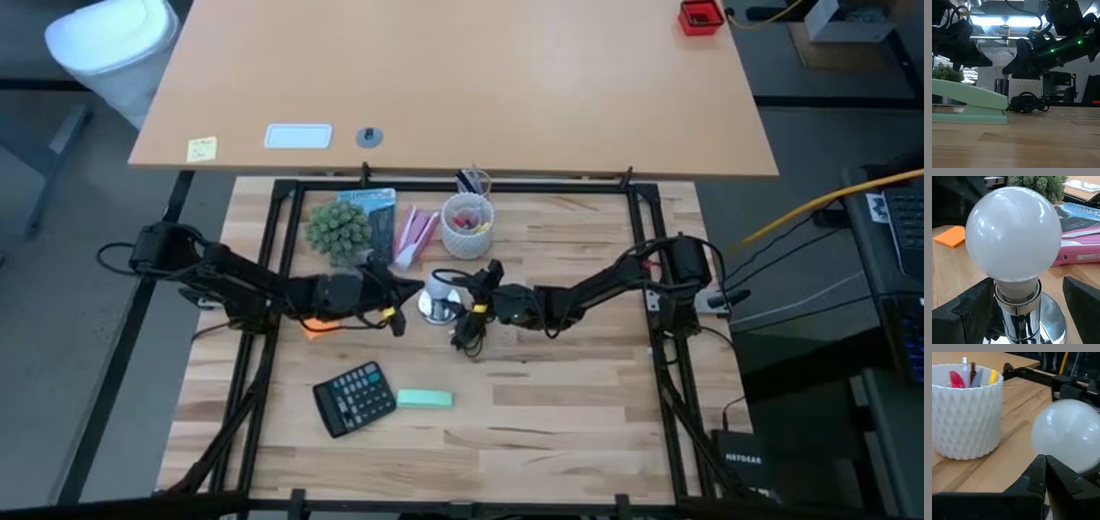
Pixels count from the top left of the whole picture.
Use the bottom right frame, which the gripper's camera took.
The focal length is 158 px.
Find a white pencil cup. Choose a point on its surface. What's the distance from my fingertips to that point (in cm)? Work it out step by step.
Where the fingertips would meet: at (1040, 461), depth ≈ 11.0 cm
White pencil cup: at (958, 408), depth ≈ 19.6 cm
Forward = object depth − fingertip depth = 19.6 − 11.0 = 8.6 cm
Right of the fingertips ≈ -9.4 cm
Down from the fingertips ≈ -5.1 cm
Distance = √(forward² + right² + down²) = √(8.6² + (-9.4)² + (-5.1)²) = 13.7 cm
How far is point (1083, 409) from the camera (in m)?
0.14
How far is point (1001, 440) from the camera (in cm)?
31.0
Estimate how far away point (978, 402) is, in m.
0.20
